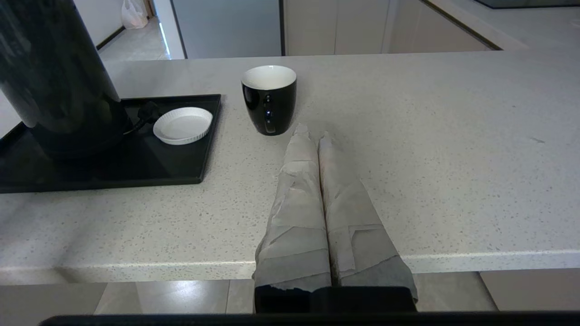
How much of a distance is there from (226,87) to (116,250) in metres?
0.41

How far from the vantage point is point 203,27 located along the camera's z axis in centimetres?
175.0

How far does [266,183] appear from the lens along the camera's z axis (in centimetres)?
41.7

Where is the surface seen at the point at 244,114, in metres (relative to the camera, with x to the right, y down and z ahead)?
(-0.091, -0.095, 0.554)

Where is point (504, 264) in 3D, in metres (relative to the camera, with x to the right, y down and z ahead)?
(0.244, 0.114, 0.332)

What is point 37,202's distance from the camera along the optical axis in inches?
15.57

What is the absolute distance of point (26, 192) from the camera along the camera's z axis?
1.335ft

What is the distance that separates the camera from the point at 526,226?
35.5 cm

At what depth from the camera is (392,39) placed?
192.6 cm

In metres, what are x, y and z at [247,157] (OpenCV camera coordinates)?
(-0.070, -0.011, 0.459)

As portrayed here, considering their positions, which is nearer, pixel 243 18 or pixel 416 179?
pixel 416 179

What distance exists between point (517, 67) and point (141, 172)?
85.3 cm

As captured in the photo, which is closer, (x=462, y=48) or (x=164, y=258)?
(x=164, y=258)

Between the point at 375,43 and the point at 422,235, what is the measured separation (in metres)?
1.92

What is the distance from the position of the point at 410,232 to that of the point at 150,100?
533 mm

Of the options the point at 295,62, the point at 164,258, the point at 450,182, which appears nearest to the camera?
the point at 164,258

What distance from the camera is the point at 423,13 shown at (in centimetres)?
144.8

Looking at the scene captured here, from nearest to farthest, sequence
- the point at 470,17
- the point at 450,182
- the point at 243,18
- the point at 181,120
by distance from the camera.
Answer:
the point at 450,182, the point at 181,120, the point at 470,17, the point at 243,18

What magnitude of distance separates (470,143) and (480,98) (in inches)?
6.80

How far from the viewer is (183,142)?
480 millimetres

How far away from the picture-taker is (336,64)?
0.72m

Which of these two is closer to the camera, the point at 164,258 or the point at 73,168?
the point at 164,258

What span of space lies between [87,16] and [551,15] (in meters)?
3.73
